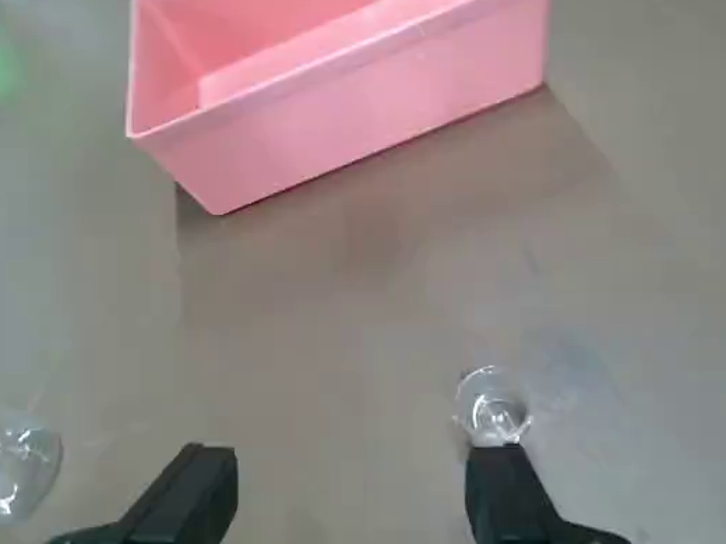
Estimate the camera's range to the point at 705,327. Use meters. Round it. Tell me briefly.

From where the picture was taken, the point at 705,327 is about 0.29 meters away.

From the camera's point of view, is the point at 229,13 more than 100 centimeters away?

no

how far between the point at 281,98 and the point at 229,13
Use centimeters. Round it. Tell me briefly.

Measured in 3D, the distance from the point at 281,98 to the point at 229,13 is 24 centimeters.

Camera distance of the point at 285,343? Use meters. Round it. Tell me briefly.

The depth of the point at 285,343 is 0.37 meters.

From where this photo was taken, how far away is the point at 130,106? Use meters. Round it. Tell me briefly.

From the viewpoint of this photo, the point at 130,106 is 0.41 meters away.

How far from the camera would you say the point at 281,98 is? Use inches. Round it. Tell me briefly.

From where the picture was taken, the point at 281,98 is about 15 inches away.

